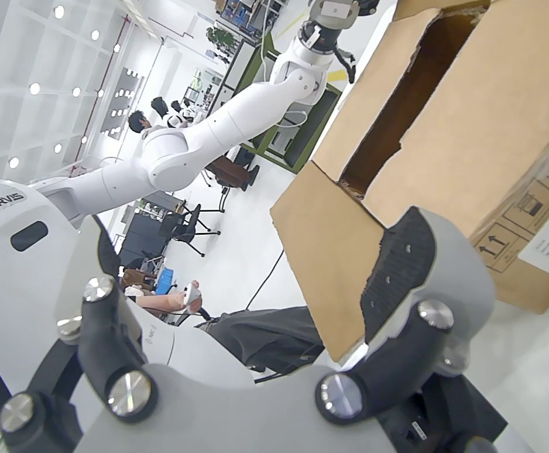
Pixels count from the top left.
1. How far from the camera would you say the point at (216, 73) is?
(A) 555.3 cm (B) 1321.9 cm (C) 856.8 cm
A
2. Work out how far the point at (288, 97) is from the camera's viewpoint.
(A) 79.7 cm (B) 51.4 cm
B
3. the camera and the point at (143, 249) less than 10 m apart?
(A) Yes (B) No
A
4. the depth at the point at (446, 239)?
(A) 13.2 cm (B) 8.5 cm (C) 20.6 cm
B
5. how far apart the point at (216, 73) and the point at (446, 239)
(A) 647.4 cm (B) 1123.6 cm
A
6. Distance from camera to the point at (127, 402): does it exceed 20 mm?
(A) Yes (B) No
A
